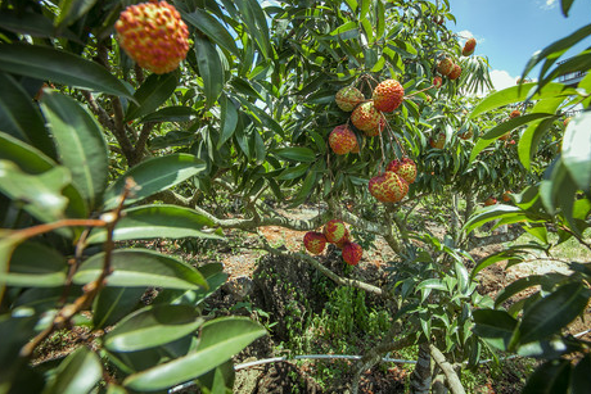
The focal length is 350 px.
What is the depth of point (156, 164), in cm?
15.7
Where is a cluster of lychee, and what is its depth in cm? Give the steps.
Pixel: (335, 239)
Edges: (306, 232), (362, 252)
Size in the image = sqrt((362 - 306)^2 + (252 - 232)^2) = 59 px
Actual size ≈ 8.2 cm
Distance = focal length * actual size / size in the image = 350 * 8.2 / 59 = 48.6 cm
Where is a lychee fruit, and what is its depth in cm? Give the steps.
Pixel: (153, 36)
Edges: (126, 8), (179, 63)
Size in the image = sqrt((179 - 126)^2 + (63 - 8)^2) = 76 px
Actual size ≈ 3.4 cm
Distance = focal length * actual size / size in the image = 350 * 3.4 / 76 = 15.7 cm
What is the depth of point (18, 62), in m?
0.135
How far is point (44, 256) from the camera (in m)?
0.115
